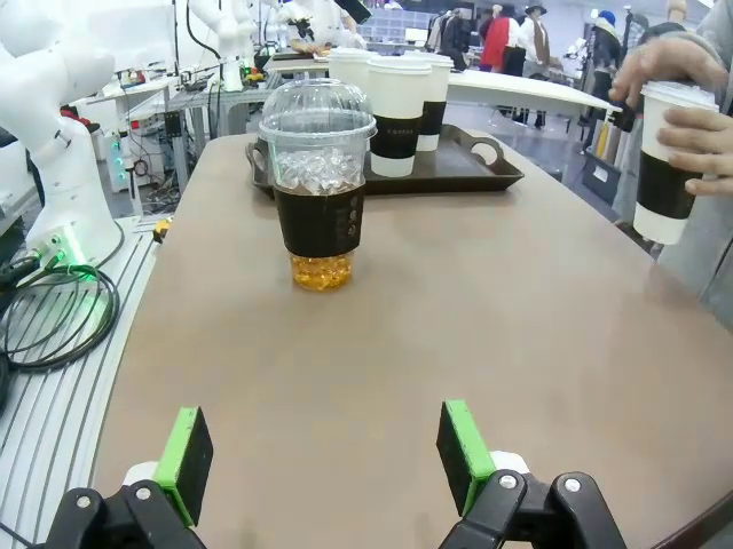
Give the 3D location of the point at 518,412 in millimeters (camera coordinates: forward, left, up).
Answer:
(265, -104, -88)

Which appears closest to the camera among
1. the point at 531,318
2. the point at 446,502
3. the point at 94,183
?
the point at 446,502

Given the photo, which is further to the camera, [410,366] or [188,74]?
[188,74]

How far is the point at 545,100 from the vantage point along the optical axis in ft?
5.938

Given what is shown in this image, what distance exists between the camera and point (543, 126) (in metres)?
4.981

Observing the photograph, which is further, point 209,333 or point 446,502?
point 209,333

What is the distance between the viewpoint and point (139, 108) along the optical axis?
2041mm

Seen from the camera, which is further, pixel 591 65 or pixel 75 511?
pixel 591 65

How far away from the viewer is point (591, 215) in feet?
1.775

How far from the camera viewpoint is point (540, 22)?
4092mm

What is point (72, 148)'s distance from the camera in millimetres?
521

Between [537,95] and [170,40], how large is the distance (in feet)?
6.722

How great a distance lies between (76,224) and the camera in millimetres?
578

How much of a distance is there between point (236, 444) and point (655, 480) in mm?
280

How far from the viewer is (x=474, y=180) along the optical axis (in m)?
0.542

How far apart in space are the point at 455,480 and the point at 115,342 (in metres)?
0.529

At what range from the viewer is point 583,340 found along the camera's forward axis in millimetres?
326

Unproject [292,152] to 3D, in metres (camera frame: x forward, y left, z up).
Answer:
(0.289, 0.055, 0.097)

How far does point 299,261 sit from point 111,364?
1.055ft

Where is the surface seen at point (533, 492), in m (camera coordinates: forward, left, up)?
(0.100, -0.046, -0.058)

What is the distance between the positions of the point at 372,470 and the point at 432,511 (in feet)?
0.143

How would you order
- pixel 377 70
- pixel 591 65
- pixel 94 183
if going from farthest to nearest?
pixel 591 65 > pixel 94 183 > pixel 377 70

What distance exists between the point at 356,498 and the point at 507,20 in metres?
6.256
